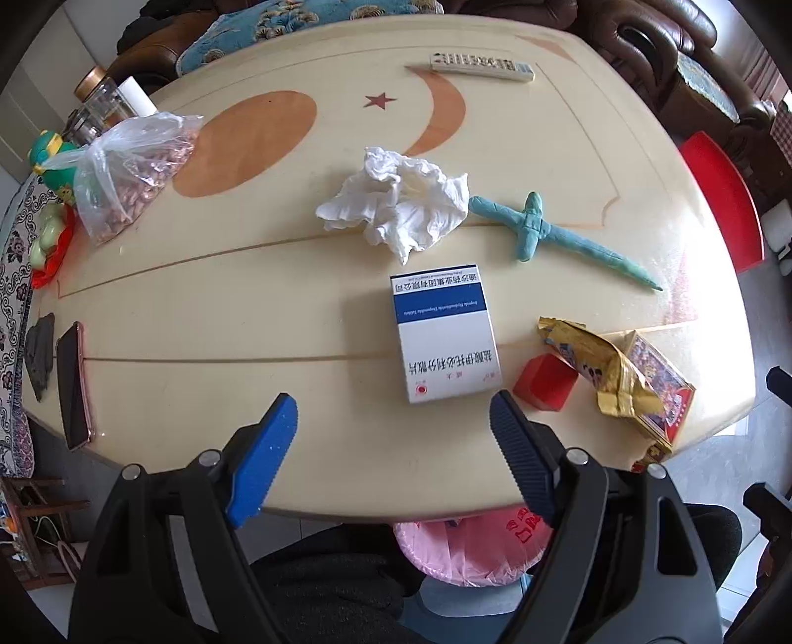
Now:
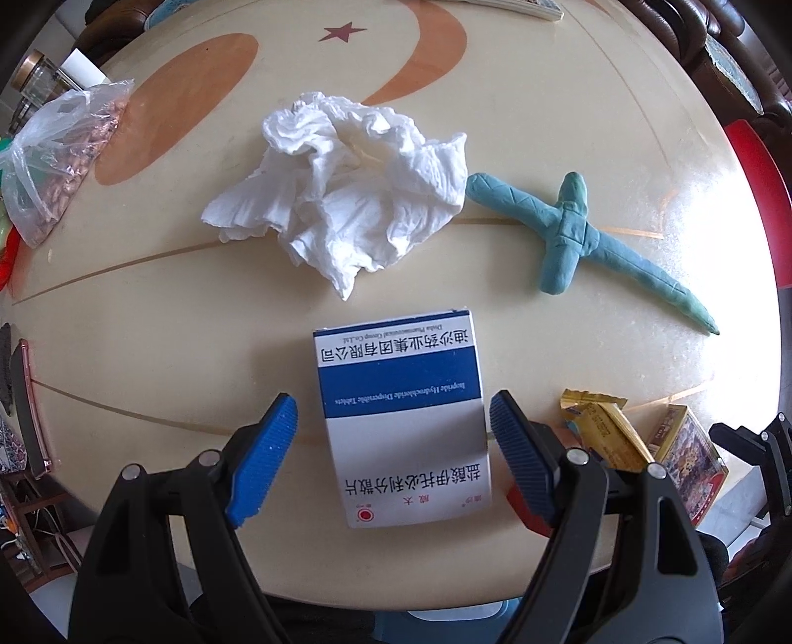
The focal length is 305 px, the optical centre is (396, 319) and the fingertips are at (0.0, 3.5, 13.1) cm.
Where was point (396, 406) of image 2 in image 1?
[440, 314]
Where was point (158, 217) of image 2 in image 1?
[256, 220]
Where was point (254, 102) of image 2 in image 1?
[323, 147]
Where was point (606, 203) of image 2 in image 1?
[558, 209]
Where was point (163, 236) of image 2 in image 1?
[262, 232]
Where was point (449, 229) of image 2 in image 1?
[460, 229]
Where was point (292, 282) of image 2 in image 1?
[366, 259]
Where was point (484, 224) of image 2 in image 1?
[480, 226]
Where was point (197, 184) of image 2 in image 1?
[290, 200]
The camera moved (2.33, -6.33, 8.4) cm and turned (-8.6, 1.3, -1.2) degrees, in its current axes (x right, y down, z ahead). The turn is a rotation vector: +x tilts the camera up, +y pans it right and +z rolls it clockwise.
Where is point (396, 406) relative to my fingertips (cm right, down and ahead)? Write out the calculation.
Same point in image 1: (440, 314)
Lens distortion: small
Corrected for the turn = (440, 314) rotated by (8.6, -1.3, 1.2) degrees = (434, 269)
Disparity in y = 269 - 406 = -137 px
Pixels from centre = 269 - 319 = -50 px
Depth = (focal length * move down - pixels from centre * move ahead) / disparity = (305 * (-6.33) - (-50) * 8.4) / (-137) = (-1930.65 - (-420)) / (-137) = -1510.65 / (-137) = 11.0 cm
Right of the camera = (x - centre x) * depth / focal length = (396 - 396) * 11.0 / 305 = 0.0 cm
Down from the camera = (y - centre y) * depth / focal length = (406 - 319) * 11.0 / 305 = 3.1 cm
Offset = (right, down, depth) - fingertips = (0.0, 3.1, 11.0) - (0.0, 3.5, 13.1) = (0.0, -0.4, -2.1) cm
If I closed now, would that point be between the fingertips? yes
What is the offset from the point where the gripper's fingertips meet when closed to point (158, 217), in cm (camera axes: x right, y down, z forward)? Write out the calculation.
Same point in image 1: (256, 220)
Lens distortion: too large to triangulate
Depth by eye: about 14.7 cm
Right of the camera: about -15.6 cm
Down from the camera: about -6.7 cm
Offset = (right, down, depth) - fingertips = (-15.6, -6.7, 14.7) - (0.0, 3.5, 13.1) = (-15.6, -10.2, 1.6) cm
If I closed now, would that point be between the fingertips? no
